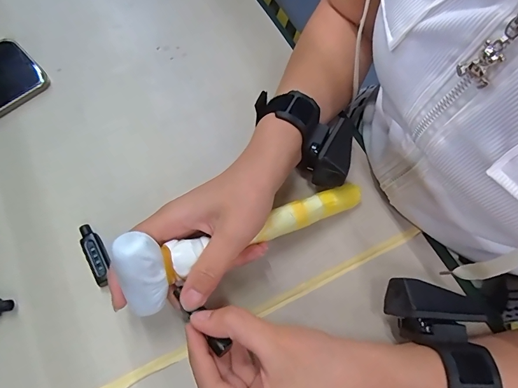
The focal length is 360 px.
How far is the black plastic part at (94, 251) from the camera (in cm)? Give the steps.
Opposite edges: (82, 224), (107, 285)
Actual size ≈ 5.6 cm
Size in the image = √((107 − 82)² + (285 − 224)²) = 66 px
Depth = focal length × actual size / size in the image = 360 × 5.6 / 66 = 30.5 cm
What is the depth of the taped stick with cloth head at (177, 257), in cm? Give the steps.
Opposite edges: (127, 302), (352, 183)
Actual size ≈ 20.4 cm
Size in the image = √((352 − 127)² + (302 − 183)²) = 255 px
Depth = focal length × actual size / size in the image = 360 × 20.4 / 255 = 28.8 cm
